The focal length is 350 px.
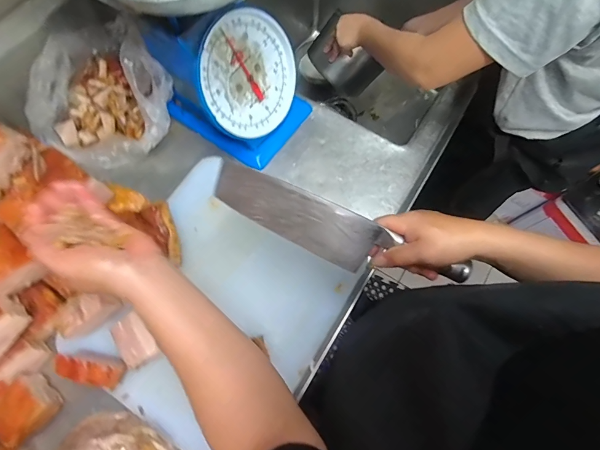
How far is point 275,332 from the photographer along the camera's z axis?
0.544 meters

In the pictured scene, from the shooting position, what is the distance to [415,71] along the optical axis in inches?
22.17

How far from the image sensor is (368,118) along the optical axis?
110.6 centimetres

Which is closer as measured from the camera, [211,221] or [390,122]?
[211,221]

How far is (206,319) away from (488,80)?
2.037 feet

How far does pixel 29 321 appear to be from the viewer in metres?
0.496

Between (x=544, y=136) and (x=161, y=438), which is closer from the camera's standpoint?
(x=161, y=438)

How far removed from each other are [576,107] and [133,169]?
77.4cm

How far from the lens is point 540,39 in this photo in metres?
0.446

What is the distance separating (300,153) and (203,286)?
12.03 inches

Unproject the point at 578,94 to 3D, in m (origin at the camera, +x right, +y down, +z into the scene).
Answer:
(0.433, -0.202, 0.545)

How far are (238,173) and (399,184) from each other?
0.345 m

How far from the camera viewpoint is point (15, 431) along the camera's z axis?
0.472 metres

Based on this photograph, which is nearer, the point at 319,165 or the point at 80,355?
the point at 80,355

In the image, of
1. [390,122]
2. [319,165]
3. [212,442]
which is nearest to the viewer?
[212,442]

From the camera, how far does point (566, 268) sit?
1.197 ft

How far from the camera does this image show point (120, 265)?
34.3cm

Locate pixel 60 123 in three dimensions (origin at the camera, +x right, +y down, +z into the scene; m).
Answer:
(-0.442, -0.188, 0.647)

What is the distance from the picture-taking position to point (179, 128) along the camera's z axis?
2.272 ft

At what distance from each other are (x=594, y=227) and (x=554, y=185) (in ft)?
2.302

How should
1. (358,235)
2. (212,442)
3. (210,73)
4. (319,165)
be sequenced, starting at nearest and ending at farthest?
1. (212,442)
2. (358,235)
3. (210,73)
4. (319,165)

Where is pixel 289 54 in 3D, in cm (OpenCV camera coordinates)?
(-1.8, -30.6, 62.8)

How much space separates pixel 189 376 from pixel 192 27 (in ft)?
1.503
